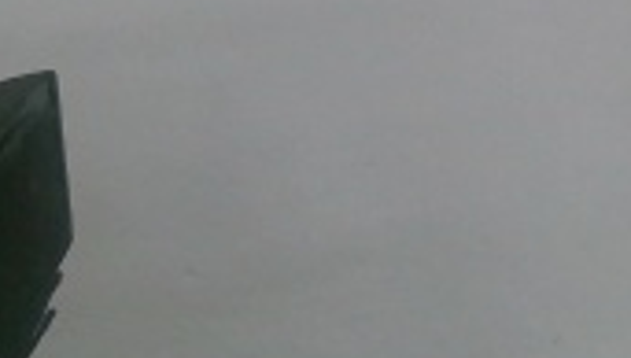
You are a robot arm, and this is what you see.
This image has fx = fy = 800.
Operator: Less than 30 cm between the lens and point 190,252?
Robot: yes
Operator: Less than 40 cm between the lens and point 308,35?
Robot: yes
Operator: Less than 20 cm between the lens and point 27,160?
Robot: yes
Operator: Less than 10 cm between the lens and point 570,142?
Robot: no
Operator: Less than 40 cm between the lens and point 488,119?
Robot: yes
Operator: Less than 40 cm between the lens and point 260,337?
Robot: yes
